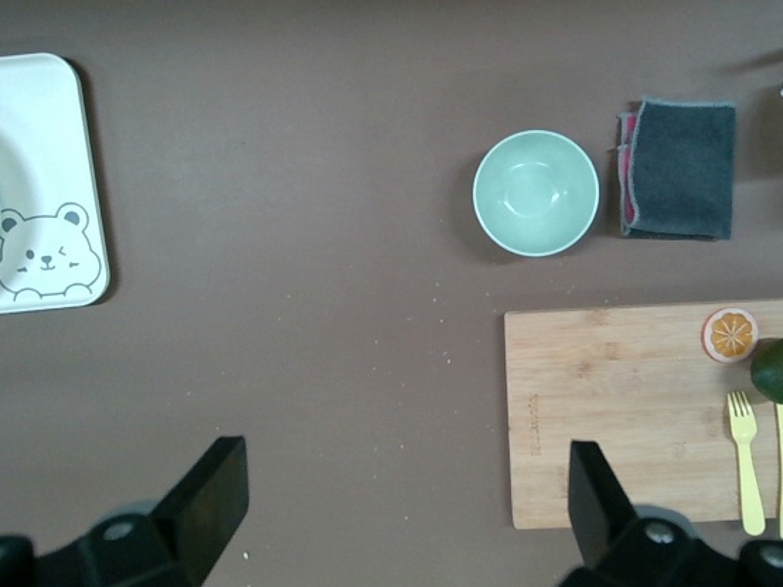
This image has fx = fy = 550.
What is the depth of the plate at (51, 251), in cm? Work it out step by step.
True span ≈ 27.0 cm
Opposite edges: (50, 54), (50, 307)
Span in pixels = 307 − 54 = 253 px
Distance = focal length × true span / span in pixels = 550 × 27.0 / 253 = 58.7 cm
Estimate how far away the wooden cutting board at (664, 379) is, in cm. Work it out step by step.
True span ≈ 22.1 cm
Opposite edges: (662, 305), (670, 508)
Span in pixels = √((670 − 662)² + (508 − 305)²) = 203 px
Distance = focal length × true span / span in pixels = 550 × 22.1 / 203 = 59.9 cm
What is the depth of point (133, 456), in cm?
60.8
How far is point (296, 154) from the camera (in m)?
0.58
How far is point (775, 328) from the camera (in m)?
0.57
